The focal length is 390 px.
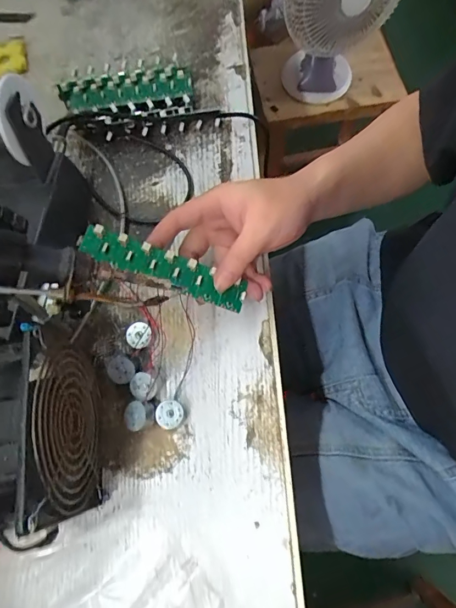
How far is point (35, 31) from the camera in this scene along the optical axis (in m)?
0.480

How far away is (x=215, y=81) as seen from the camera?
17.72 inches

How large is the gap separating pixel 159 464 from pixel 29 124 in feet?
0.960

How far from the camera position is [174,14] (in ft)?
1.596

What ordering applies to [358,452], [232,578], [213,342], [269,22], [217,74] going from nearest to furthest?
[232,578] < [213,342] < [358,452] < [217,74] < [269,22]

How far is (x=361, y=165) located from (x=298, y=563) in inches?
13.41

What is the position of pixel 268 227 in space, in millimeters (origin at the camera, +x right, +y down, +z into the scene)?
(32, -60, 308)

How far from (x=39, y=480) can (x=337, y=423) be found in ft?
0.968

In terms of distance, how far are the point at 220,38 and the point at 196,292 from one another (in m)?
0.342

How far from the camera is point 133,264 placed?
0.312 m

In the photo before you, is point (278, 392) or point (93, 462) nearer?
point (93, 462)

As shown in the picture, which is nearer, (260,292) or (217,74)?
(260,292)

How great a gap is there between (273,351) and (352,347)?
0.124 m

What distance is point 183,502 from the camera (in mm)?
309

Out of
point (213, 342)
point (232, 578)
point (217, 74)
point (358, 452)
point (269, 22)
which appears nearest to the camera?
point (232, 578)

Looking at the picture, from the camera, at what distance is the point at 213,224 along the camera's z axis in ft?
1.097

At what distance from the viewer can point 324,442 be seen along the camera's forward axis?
395 millimetres

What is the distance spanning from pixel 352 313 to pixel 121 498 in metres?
0.297

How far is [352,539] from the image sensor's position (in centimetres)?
37.5

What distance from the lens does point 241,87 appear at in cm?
44.7

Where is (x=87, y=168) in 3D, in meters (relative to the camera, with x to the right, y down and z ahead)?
(-0.153, -0.148, 0.425)

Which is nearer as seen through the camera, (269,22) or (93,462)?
(93,462)

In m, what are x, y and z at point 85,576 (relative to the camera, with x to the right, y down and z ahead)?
(-0.106, 0.203, 0.290)
